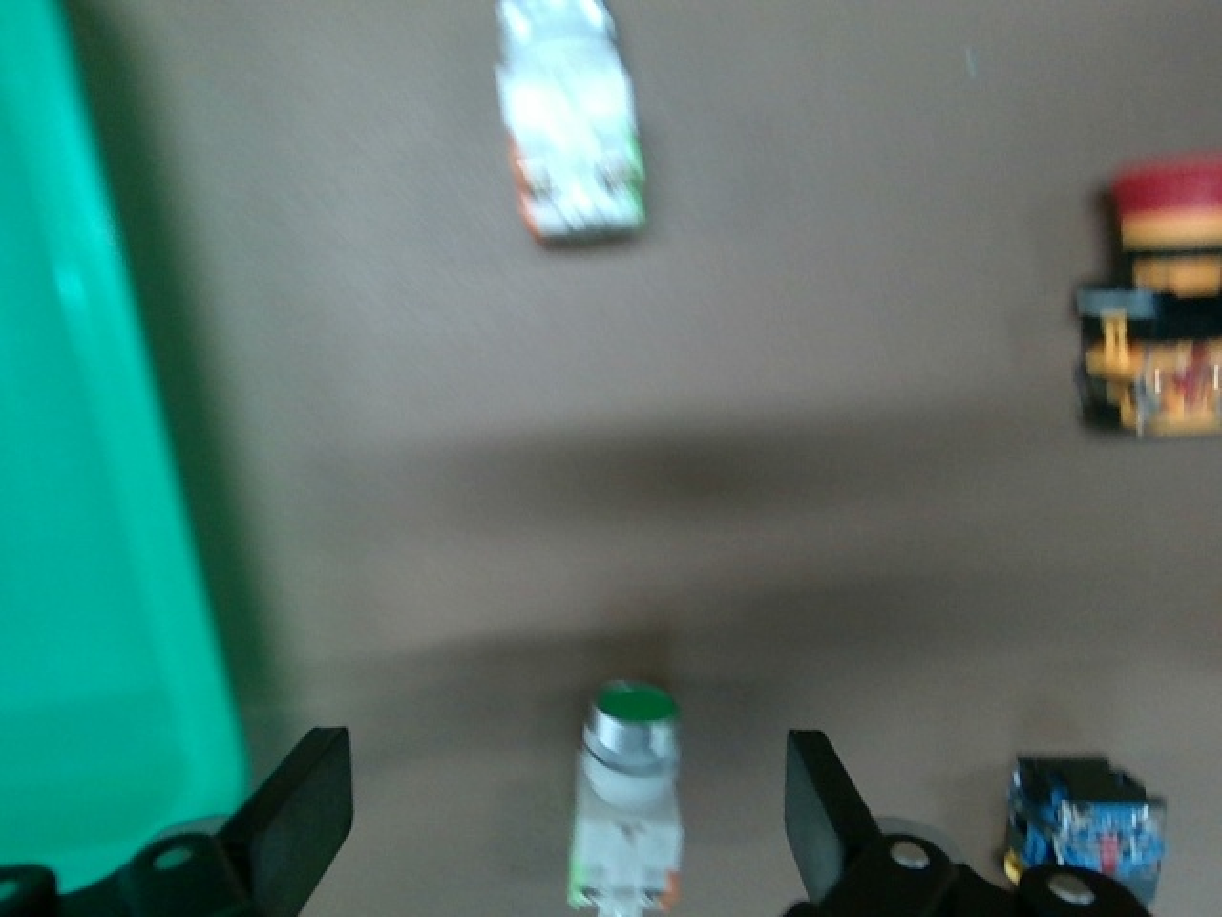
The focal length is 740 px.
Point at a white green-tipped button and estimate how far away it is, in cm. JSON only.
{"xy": [627, 795], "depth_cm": 21.9}
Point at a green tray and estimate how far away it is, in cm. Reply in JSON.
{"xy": [77, 480], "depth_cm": 22.0}
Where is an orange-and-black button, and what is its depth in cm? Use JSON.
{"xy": [1156, 304], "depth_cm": 20.5}
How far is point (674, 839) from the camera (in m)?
0.22
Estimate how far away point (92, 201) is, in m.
0.18
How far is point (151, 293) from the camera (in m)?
0.21
